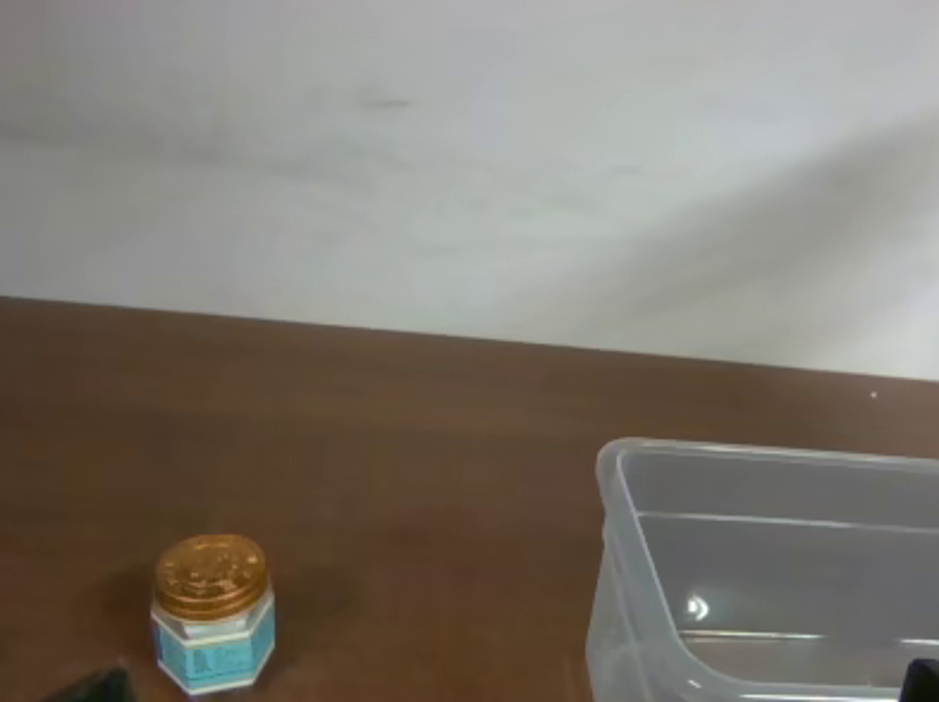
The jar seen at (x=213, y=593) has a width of 4.2 centimeters.
